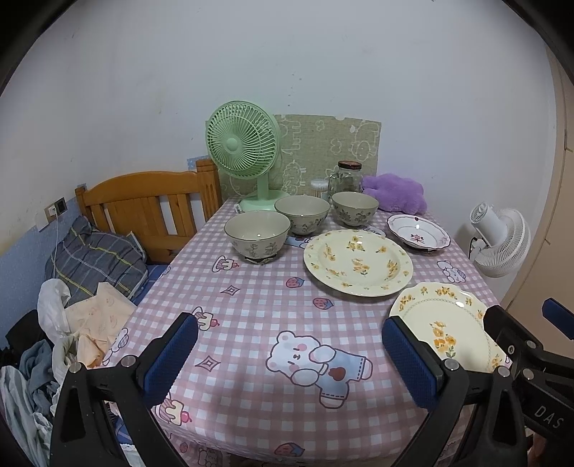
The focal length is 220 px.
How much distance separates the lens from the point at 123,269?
72.8cm

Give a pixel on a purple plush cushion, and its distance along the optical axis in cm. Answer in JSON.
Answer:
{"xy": [395, 192], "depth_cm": 61.3}

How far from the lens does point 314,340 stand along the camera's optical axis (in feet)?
0.929

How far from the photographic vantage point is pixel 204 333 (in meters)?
0.288

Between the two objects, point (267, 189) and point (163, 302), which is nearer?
point (163, 302)

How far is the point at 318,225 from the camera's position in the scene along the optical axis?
48.1 cm

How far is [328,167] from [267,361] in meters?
0.629

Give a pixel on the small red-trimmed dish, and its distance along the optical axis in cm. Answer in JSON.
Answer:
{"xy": [418, 232], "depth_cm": 52.1}

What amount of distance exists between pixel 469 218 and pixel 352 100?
0.676 m

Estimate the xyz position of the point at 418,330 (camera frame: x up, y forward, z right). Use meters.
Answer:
(-0.118, 0.272, 0.191)

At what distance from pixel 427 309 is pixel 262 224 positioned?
0.356m

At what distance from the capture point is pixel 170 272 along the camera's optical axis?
40.3 centimetres

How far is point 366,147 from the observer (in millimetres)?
639

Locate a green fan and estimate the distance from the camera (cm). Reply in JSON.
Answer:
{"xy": [242, 144], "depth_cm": 47.2}

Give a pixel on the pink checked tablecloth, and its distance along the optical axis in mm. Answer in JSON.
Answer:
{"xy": [258, 287], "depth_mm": 372}

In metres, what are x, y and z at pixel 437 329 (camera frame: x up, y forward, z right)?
(-0.121, 0.269, 0.229)

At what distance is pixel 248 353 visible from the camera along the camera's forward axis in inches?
10.45

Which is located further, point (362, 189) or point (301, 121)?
point (362, 189)

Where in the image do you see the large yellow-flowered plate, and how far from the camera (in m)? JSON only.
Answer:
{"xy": [359, 262], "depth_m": 0.418}

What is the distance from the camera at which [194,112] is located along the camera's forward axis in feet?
2.007

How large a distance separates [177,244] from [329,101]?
839mm

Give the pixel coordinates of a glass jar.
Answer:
(346, 178)

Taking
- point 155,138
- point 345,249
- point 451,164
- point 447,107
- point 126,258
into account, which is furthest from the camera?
point 126,258
